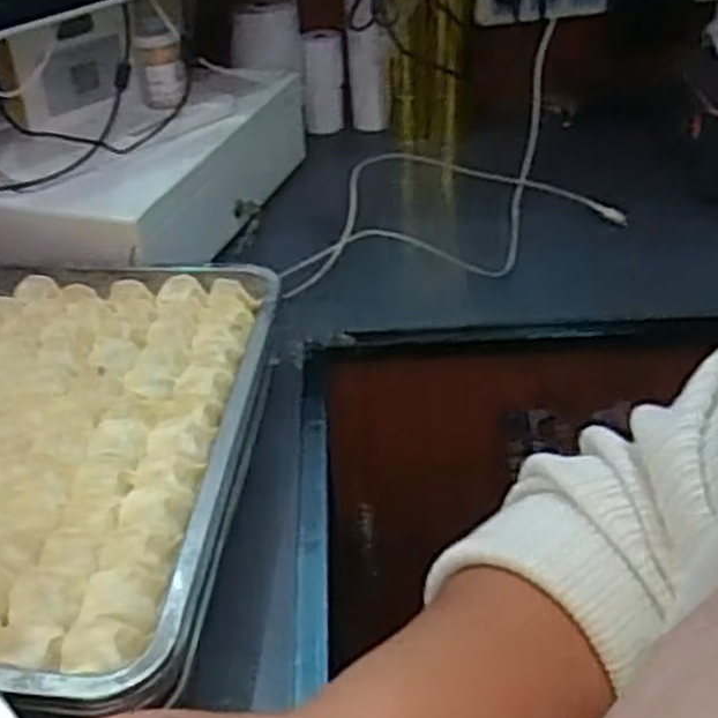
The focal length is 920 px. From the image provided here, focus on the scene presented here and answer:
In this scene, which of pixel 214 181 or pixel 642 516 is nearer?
pixel 642 516

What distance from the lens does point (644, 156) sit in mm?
1118

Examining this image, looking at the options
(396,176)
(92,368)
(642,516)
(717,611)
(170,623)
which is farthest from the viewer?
(396,176)

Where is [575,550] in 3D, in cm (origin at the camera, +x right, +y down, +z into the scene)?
(7.3, 6.5, 33.5)

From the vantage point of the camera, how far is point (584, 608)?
315mm

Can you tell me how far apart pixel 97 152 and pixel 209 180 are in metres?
0.116

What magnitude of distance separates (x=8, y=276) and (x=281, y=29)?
1.493ft

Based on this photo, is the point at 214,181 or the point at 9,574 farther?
the point at 214,181

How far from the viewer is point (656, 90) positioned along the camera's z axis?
1074 millimetres

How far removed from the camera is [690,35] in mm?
1046

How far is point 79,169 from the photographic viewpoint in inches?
30.25

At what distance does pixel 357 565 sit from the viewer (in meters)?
0.883

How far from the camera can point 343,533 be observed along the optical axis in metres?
0.875

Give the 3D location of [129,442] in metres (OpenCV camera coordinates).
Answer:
(-0.143, 0.052, 0.568)

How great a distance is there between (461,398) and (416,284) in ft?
0.463

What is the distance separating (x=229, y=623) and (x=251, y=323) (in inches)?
9.02

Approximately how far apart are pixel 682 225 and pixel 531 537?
620mm

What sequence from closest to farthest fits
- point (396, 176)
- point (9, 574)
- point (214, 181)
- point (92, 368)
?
point (9, 574), point (92, 368), point (214, 181), point (396, 176)

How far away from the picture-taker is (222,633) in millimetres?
520

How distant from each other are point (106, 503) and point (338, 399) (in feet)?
1.102

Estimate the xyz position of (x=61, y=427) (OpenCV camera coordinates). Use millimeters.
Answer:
(-194, 45, 586)

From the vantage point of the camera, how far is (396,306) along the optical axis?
94.5 cm

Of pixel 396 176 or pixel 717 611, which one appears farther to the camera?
pixel 396 176
